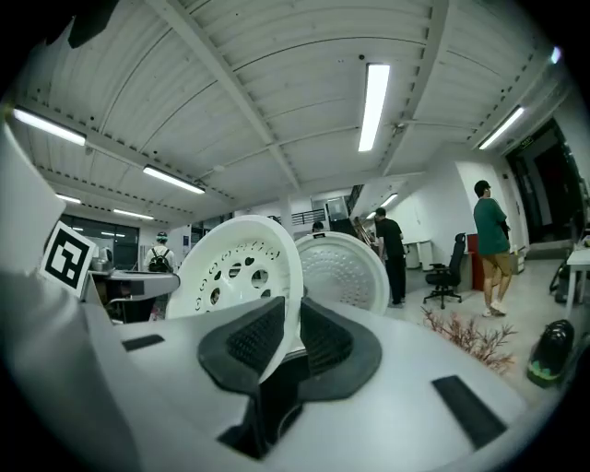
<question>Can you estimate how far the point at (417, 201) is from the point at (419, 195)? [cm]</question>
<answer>The distance is about 20.3 cm.</answer>
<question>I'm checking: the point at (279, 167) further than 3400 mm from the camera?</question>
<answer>No.</answer>
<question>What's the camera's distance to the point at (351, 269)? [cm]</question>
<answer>The point at (351, 269) sits about 29.2 cm away.</answer>
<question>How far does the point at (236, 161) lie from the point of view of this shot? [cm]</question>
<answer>I'd estimate 224.8 cm.</answer>
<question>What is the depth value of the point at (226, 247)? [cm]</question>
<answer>Depth: 22.9 cm.</answer>
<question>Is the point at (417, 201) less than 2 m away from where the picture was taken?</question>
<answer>No.</answer>
